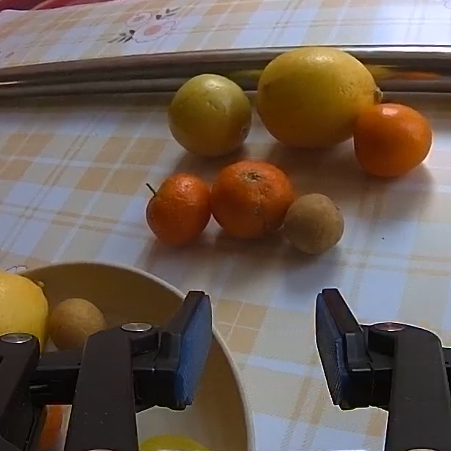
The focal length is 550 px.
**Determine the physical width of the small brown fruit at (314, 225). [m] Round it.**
0.03 m

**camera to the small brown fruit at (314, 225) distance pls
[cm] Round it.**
24 cm

